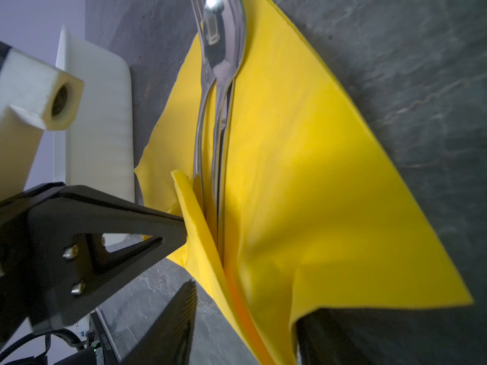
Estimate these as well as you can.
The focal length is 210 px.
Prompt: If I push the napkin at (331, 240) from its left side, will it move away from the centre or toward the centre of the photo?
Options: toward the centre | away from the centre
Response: away from the centre

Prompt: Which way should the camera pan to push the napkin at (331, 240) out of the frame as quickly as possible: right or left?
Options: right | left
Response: left

